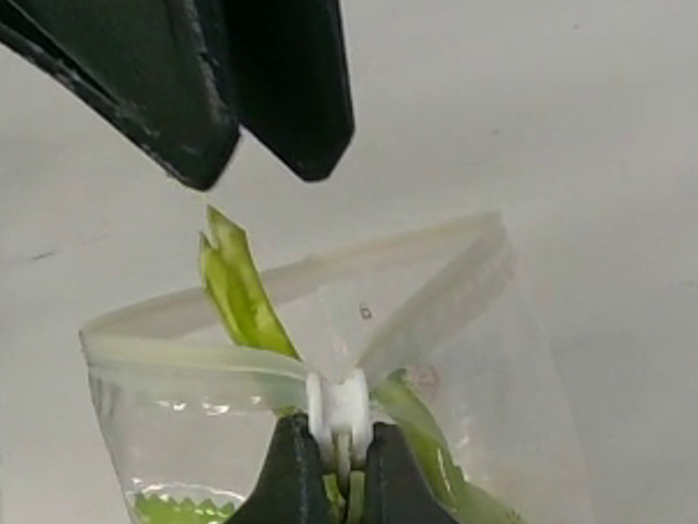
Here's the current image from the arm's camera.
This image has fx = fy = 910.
Camera distance of the zipper located at (342, 399)?
0.136 meters
Tell me the distance between the spot at pixel (191, 82) and the zipper located at (342, 399).
0.053 meters
farther from camera: the spot at pixel (96, 45) or the spot at pixel (47, 219)?
The spot at pixel (47, 219)
